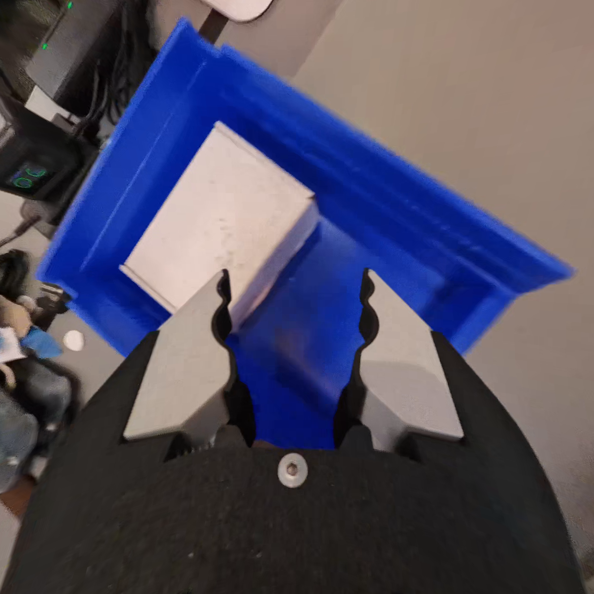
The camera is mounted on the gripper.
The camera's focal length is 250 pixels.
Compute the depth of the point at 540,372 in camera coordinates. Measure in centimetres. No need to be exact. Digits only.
22
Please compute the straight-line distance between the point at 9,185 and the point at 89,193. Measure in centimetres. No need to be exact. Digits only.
14
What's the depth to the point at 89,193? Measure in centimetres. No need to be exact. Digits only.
18
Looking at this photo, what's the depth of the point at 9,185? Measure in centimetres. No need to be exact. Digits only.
24
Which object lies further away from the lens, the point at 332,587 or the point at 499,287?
point at 499,287
